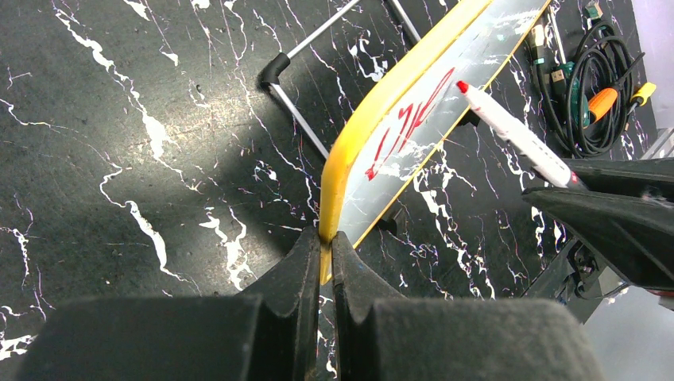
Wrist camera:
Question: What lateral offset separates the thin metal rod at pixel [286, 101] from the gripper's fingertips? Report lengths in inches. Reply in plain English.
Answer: The lateral offset of the thin metal rod at pixel [286, 101] from the gripper fingertips is 1.3 in to the left.

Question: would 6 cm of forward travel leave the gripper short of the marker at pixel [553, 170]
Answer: No

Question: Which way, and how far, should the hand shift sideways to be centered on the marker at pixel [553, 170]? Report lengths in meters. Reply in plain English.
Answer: Relative to the jaws, the side-to-side position of the marker at pixel [553, 170] is 0.104 m to the right.

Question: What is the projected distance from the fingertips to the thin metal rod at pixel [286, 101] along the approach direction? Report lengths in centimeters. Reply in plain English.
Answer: The fingertips would draw even with the thin metal rod at pixel [286, 101] after a forward move of 14.2 cm.

